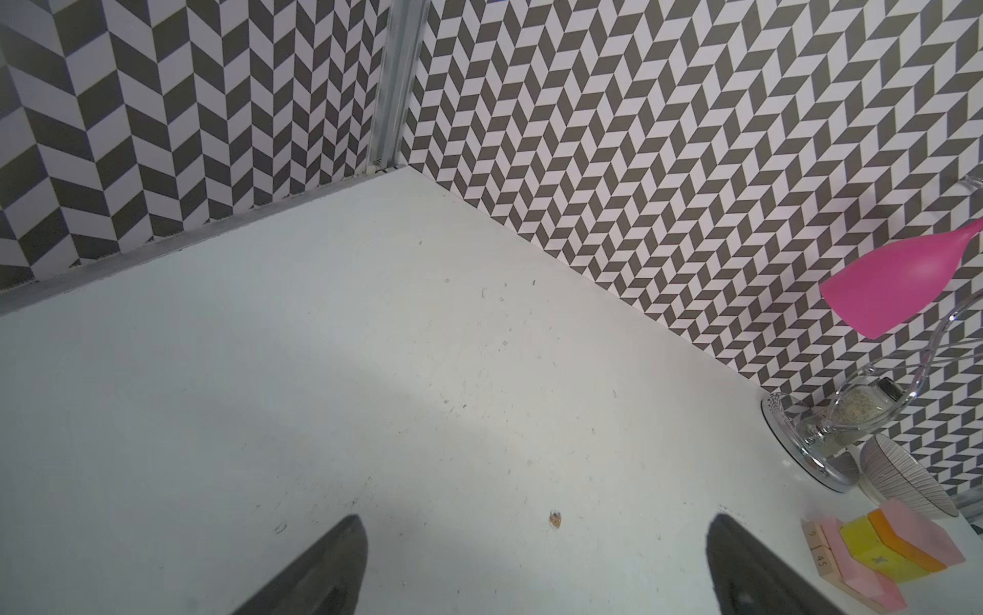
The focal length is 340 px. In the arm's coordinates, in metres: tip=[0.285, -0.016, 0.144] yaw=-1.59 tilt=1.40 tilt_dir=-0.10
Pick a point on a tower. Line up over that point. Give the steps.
Tower: at (883, 554)
Spot straight below the gripper: below the picture
Error right in the picture ≈ 0.413 m
Error up in the picture ≈ 0.094 m
Picture right, in the arm's axes = (cos(yaw), sin(yaw)) = (cos(-1.59), sin(-1.59)) = (-0.019, -1.000)
Picture up, in the arm's axes = (-sin(yaw), cos(yaw)) = (1.000, -0.019)
Move = error right × picture right + error up × picture up = 0.413 × (-0.019, -1.000) + 0.094 × (1.000, -0.019) = (0.086, -0.415) m
New position = tip + move = (0.285, -0.016) + (0.086, -0.415) = (0.371, -0.431) m
Length of the move = √(0.086² + (-0.415)²) = 0.424 m
Lined up before the move (within 0.02 m)? 0.424 ≥ 0.02, so no
